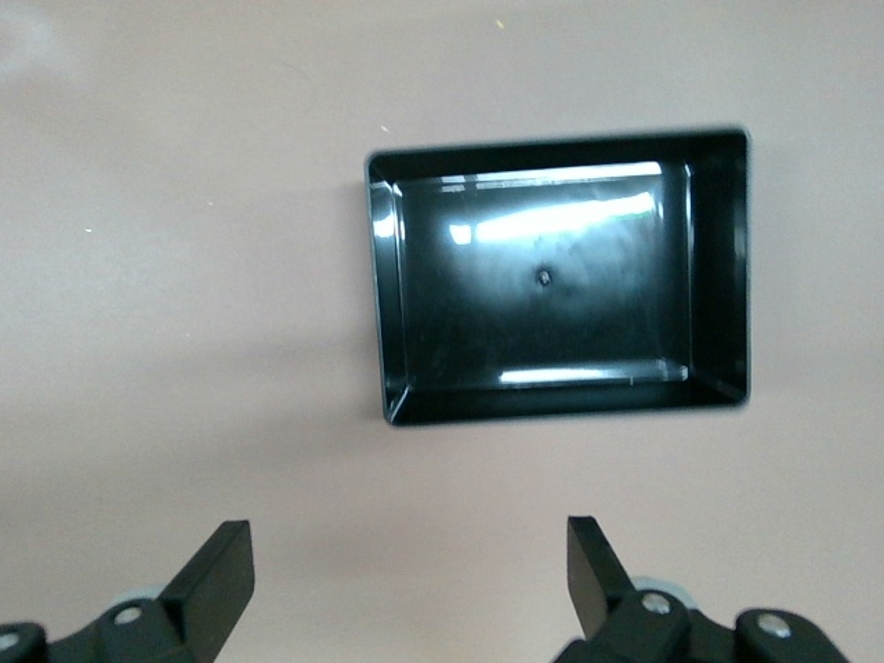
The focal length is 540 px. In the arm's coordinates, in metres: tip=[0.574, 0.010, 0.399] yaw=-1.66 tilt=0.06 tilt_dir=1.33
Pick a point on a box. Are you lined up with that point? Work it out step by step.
Box: pixel (561, 275)
Where the gripper would land: (455, 348)
Error right in the image ≈ 0.110 m
Error up in the image ≈ 0.076 m
Image right, in the arm's axes = (cos(yaw), sin(yaw)) = (cos(-1.66), sin(-1.66)) = (-0.089, -0.996)
Image up, in the arm's axes = (-sin(yaw), cos(yaw)) = (0.996, -0.089)
Move = error right * image right + error up * image up = 0.110 * (-0.089, -0.996) + 0.076 * (0.996, -0.089) = (0.066, -0.116) m
Goal = tip + move = (0.574, 0.010) + (0.066, -0.116) = (0.640, -0.106) m
Length of the move = sqrt(0.066^2 + (-0.116)^2) = 0.133 m
Lined up (within 0.02 m)? 0.133 >= 0.02, so no
